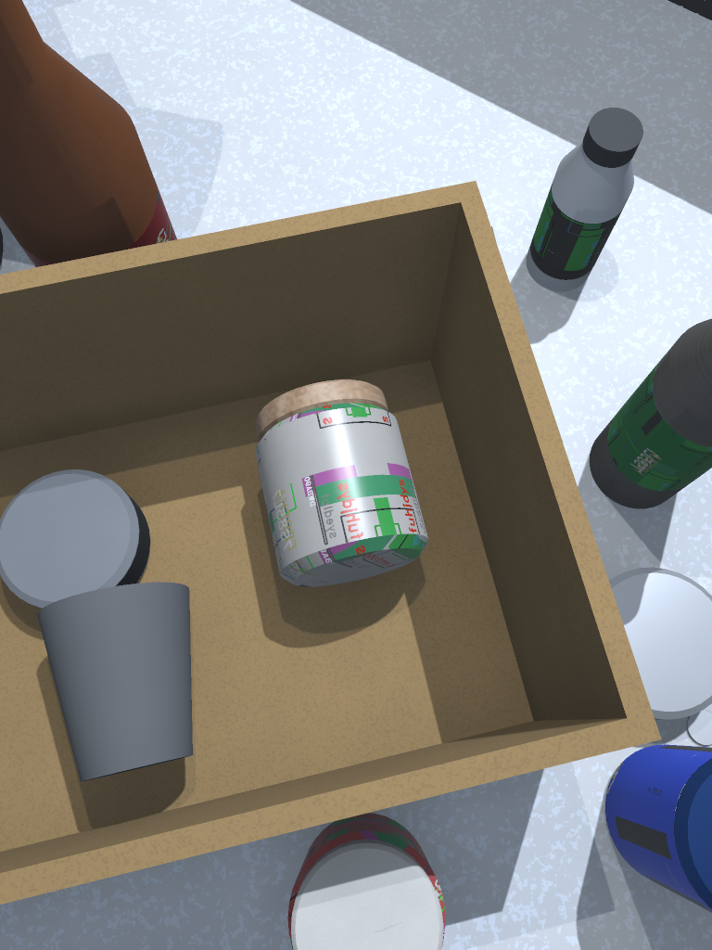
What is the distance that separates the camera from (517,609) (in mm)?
434

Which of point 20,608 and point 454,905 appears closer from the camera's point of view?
point 454,905

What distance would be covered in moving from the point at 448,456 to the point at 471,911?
10.39 inches

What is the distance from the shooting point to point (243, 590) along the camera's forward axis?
1.575ft

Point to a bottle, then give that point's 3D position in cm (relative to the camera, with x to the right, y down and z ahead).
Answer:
[585, 201], at (13.5, -16.1, 45.8)

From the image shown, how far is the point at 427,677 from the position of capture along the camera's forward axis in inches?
18.25

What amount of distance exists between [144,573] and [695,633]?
32.8 centimetres

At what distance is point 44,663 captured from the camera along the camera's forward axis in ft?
1.532

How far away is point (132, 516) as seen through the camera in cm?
46.0

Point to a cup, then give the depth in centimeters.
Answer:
[122,674], 39.2 centimeters

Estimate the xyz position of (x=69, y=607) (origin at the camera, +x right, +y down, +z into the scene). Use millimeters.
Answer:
(-147, 68, 398)

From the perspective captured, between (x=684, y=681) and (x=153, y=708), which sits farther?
(x=684, y=681)

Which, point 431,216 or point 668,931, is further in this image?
point 668,931

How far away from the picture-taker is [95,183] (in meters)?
0.344

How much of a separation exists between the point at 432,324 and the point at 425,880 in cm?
30.5

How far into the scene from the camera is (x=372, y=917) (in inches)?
13.18

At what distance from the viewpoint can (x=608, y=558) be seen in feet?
1.601

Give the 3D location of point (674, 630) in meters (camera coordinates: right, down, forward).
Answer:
(0.180, 0.088, 0.440)

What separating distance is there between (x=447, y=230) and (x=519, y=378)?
96mm
